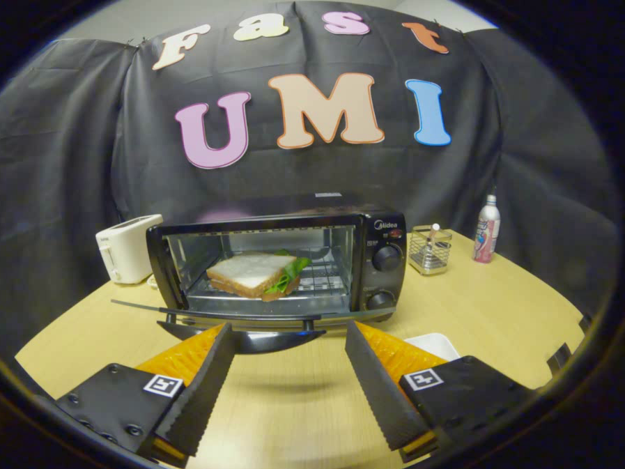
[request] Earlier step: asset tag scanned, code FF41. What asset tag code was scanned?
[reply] FF41
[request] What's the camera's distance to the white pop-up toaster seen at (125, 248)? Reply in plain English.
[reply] Looking through the camera, the white pop-up toaster seen at (125, 248) is about 425 mm away.
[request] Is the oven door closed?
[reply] No, the oven door is open.
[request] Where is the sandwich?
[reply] In the toaster oven
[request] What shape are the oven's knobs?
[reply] The oven's knobs are round.
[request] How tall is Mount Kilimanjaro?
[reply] About 5,895 metres
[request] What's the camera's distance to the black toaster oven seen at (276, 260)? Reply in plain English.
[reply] The black toaster oven seen at (276, 260) lies at roughly 346 mm from the camera.
